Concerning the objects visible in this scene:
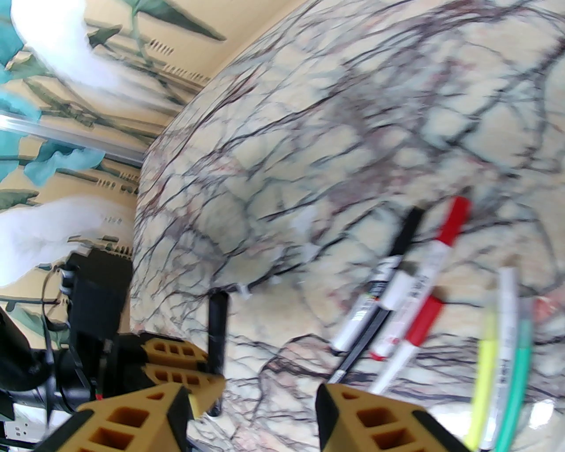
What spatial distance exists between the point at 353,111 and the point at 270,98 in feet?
0.516

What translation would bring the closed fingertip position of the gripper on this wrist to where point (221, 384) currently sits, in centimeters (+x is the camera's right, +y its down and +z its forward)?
(-2.8, 7.0, 11.4)

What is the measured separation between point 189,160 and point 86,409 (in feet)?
1.796

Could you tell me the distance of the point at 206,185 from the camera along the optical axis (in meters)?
0.492

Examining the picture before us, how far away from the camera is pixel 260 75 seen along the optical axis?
43.2 centimetres

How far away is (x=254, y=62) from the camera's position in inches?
17.91

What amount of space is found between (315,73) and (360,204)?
193mm

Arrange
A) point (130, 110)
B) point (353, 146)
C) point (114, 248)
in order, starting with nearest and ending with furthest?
point (353, 146) < point (130, 110) < point (114, 248)

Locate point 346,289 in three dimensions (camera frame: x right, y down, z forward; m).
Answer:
(0.083, 0.055, 0.259)

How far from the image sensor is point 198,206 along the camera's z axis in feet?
1.648

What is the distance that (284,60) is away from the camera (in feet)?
1.281

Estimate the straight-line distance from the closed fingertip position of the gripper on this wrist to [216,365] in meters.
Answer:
0.128

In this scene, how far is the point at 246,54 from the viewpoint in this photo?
48.3 centimetres

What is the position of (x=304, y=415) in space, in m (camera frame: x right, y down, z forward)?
(0.051, 0.194, 0.259)

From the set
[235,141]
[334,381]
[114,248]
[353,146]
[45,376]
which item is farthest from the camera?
[114,248]

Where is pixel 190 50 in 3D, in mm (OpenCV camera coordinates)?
(-135, -368, 521)

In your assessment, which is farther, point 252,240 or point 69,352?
point 252,240

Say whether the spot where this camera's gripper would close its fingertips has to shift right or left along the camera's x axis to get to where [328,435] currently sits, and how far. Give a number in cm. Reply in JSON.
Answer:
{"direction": "right", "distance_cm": 2.0}

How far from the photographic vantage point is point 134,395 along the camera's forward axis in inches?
2.88

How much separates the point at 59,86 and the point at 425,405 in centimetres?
88.8

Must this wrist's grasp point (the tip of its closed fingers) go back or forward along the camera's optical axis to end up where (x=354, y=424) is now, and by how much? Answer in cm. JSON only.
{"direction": "back", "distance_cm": 3.1}

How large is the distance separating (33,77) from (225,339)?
2.481 ft

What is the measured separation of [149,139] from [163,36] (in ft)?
1.318

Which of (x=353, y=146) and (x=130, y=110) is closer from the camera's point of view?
(x=353, y=146)

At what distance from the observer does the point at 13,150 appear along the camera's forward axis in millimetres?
619

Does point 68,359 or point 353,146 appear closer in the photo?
point 68,359

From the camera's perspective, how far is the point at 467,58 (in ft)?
0.587
